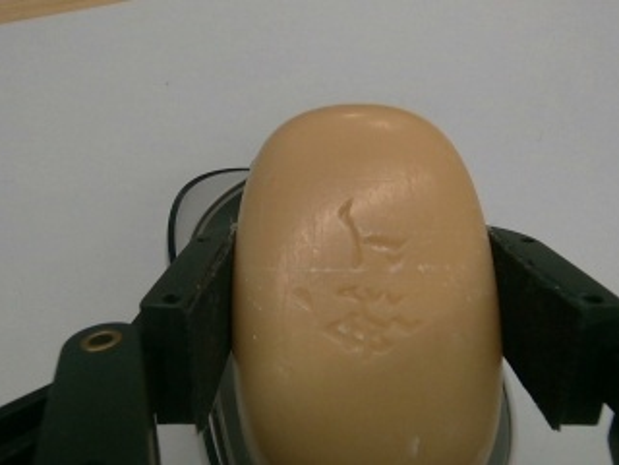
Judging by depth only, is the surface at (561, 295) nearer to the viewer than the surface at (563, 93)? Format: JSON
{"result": true}
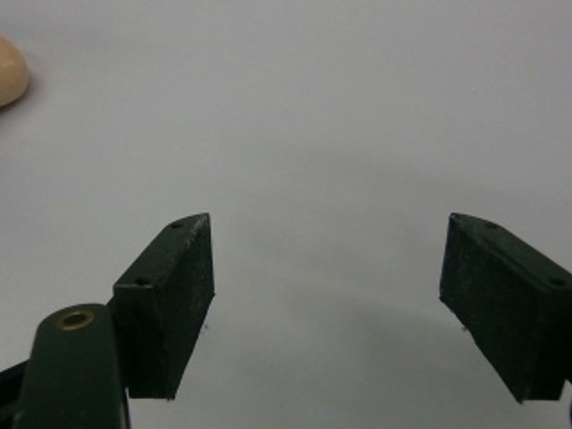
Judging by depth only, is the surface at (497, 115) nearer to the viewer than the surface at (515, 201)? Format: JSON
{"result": false}
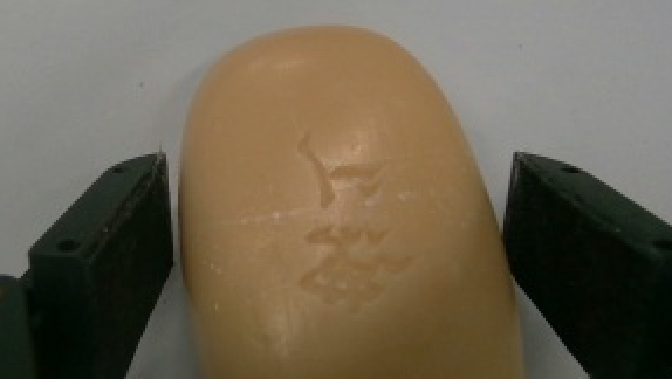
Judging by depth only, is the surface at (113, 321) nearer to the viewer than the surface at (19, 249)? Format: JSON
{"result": true}
